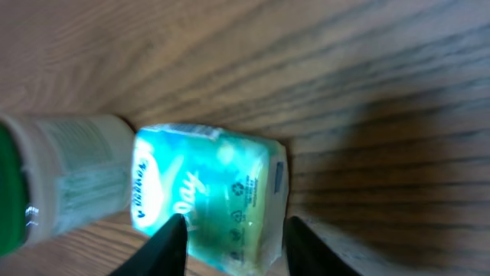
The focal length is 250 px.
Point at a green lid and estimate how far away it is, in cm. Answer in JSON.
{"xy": [14, 202], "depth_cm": 9.8}
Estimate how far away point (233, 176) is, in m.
0.090
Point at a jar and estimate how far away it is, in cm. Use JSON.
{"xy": [65, 153], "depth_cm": 11.8}
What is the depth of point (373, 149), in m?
0.091
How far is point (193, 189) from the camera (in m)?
0.099
